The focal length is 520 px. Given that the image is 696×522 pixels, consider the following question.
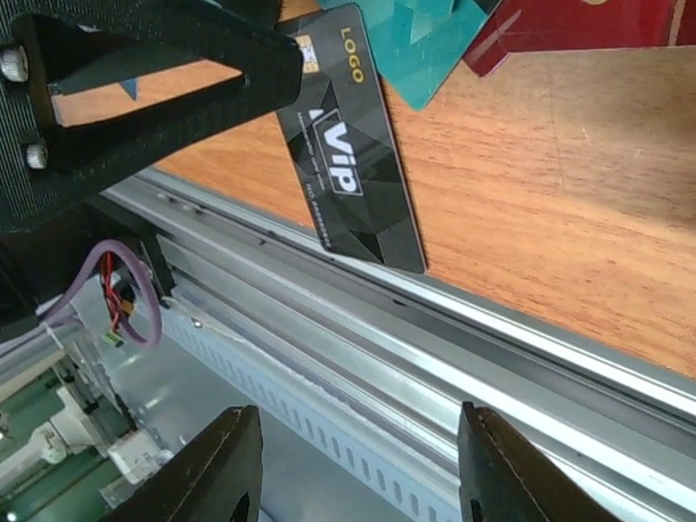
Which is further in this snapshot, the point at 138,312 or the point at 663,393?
the point at 138,312

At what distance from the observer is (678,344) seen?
12.4 cm

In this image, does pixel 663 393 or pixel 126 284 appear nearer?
pixel 663 393

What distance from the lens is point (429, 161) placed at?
0.488 feet

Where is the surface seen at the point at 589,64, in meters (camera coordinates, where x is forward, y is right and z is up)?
(0.105, 0.050, 0.041)

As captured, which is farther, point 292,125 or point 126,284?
point 126,284

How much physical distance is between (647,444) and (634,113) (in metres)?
0.102

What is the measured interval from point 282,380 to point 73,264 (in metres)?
0.187

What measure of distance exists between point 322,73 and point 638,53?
3.50 inches

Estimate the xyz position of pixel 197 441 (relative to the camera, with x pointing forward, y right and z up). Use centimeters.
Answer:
(7.8, -2.2, -2.7)

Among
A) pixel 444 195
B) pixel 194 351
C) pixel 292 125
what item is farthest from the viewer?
pixel 194 351

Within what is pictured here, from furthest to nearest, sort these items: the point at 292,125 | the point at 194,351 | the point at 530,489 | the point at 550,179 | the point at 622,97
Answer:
the point at 194,351
the point at 292,125
the point at 550,179
the point at 622,97
the point at 530,489

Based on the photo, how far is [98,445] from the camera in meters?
1.270

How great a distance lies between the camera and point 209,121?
0.129 meters

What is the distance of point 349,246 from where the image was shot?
0.643ft

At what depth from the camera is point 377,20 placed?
0.435ft

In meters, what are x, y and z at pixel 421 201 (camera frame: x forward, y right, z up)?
(0.159, 0.023, 0.018)

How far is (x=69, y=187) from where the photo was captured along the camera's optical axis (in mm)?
121

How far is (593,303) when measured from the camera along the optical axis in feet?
0.444

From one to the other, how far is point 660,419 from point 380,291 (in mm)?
111

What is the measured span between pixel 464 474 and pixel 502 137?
0.259 ft

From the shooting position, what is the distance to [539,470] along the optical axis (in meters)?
0.068

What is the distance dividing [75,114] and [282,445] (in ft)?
0.867
